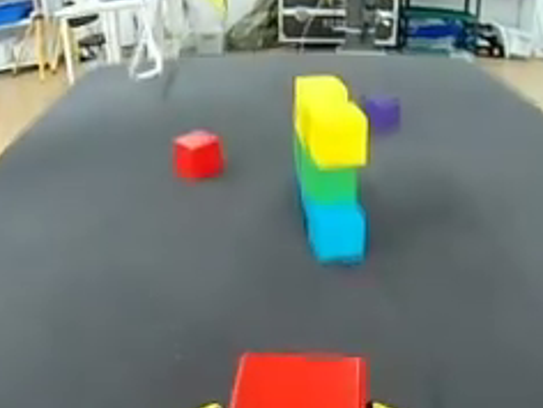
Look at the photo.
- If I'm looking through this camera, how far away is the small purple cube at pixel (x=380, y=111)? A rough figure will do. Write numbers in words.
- Twenty inches.
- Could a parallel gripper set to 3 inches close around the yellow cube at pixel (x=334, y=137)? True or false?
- True.
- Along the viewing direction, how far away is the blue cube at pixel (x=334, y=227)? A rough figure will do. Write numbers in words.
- Twelve inches.
